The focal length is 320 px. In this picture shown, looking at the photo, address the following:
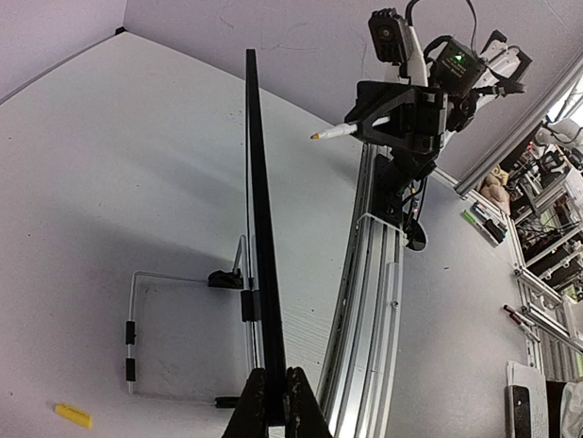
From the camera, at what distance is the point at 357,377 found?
1.305ft

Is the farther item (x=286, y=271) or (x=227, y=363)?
(x=286, y=271)

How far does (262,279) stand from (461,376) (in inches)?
21.55

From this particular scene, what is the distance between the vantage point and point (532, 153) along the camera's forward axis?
81.63 inches

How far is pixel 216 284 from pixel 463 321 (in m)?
0.468

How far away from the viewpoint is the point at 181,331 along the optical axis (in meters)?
0.353

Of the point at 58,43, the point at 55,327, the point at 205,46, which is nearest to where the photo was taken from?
the point at 55,327

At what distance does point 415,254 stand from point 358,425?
0.350m

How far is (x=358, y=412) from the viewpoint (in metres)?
0.367

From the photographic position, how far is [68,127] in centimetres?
44.7

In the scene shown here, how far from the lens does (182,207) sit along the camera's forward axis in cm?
45.7

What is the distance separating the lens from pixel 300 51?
0.689m

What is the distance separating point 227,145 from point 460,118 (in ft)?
1.301

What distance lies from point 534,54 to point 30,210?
102.5 cm

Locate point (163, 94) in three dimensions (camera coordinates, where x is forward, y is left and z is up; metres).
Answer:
(0.590, 0.261, 0.254)

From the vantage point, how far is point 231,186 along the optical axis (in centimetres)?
51.7

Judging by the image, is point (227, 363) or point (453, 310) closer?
point (227, 363)

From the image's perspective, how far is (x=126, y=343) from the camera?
0.312 m

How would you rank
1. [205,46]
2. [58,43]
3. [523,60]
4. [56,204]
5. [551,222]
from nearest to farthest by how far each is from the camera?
[56,204], [523,60], [58,43], [205,46], [551,222]

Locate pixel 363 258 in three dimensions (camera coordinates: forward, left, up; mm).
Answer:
(534, -123, -66)

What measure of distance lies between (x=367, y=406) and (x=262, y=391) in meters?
0.380

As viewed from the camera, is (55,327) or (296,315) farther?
(296,315)

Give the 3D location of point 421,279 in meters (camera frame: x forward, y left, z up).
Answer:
(0.562, -0.243, -0.114)
